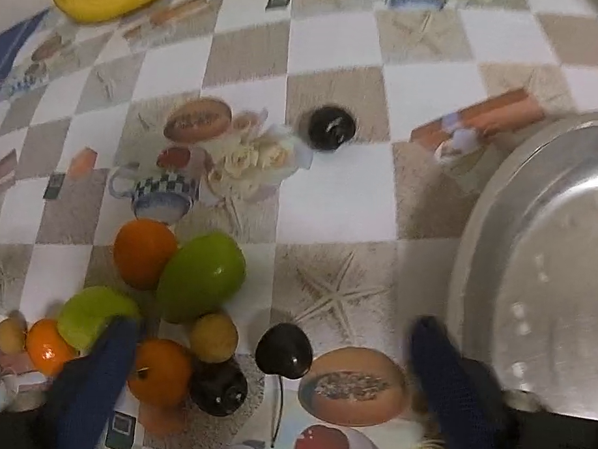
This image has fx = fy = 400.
[INFO] breadth of the green mango: 2 in
[INFO] estimated depth of the green mango: 8 in
[INFO] the orange distance to camera: 8 in
